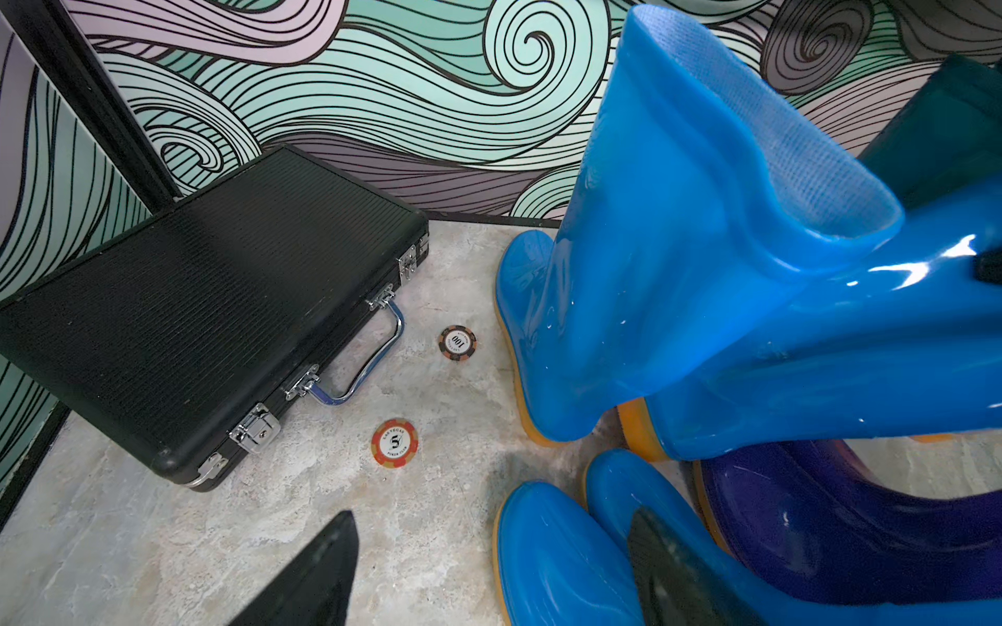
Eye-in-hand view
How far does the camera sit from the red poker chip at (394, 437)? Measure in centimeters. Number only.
31.2
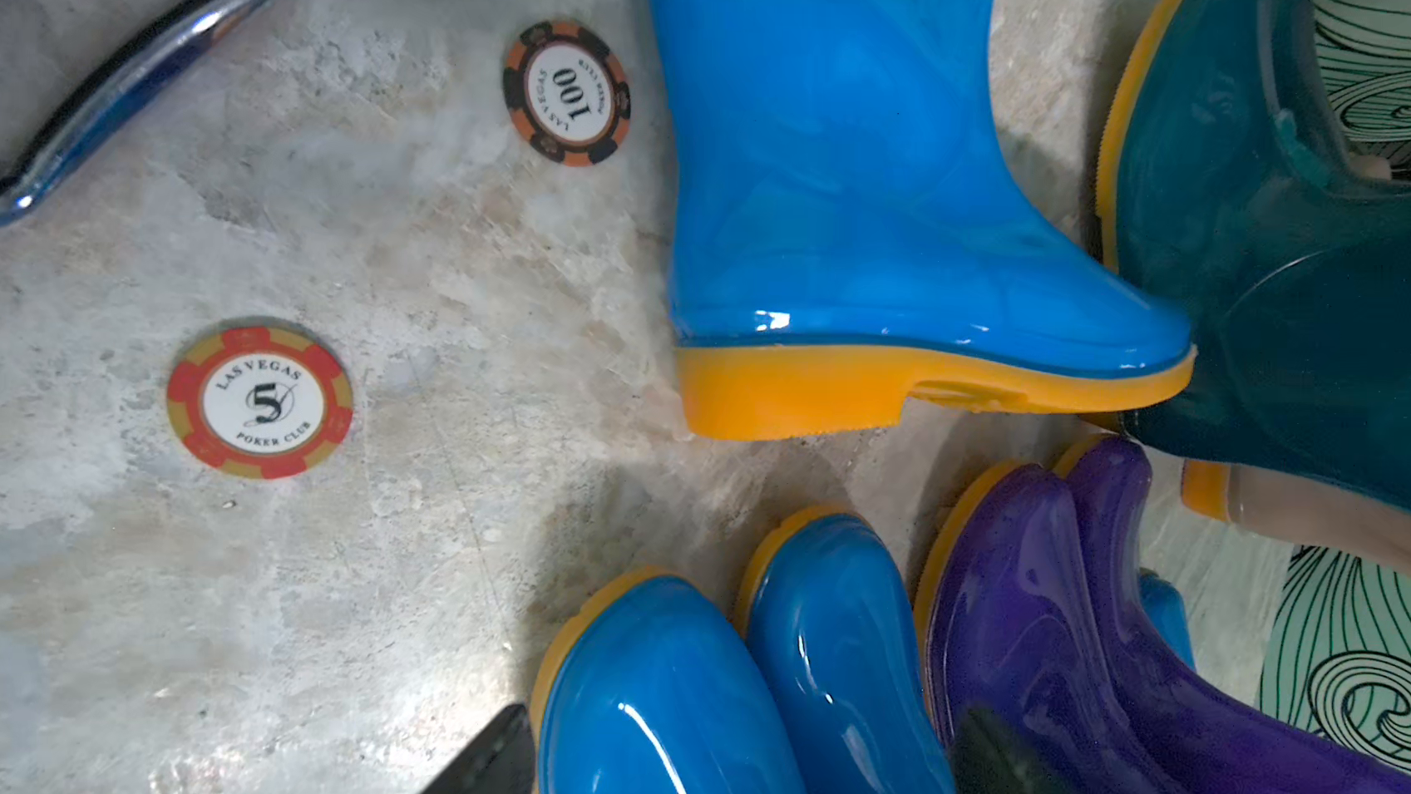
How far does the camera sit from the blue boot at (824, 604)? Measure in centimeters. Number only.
21.6
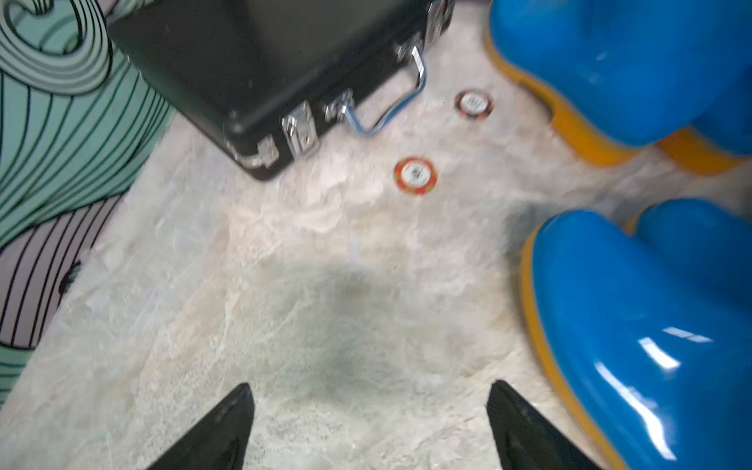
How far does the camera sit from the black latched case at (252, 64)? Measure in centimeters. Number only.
21.5
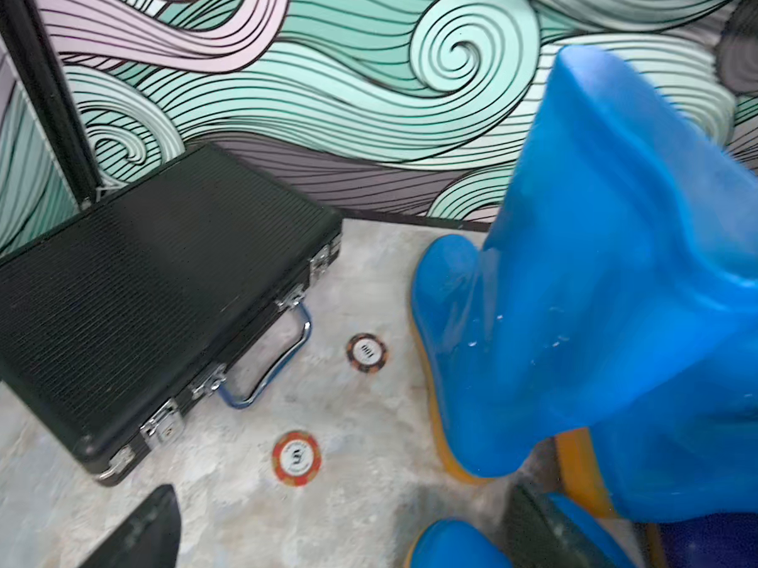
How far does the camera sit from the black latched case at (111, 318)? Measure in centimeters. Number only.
33.8
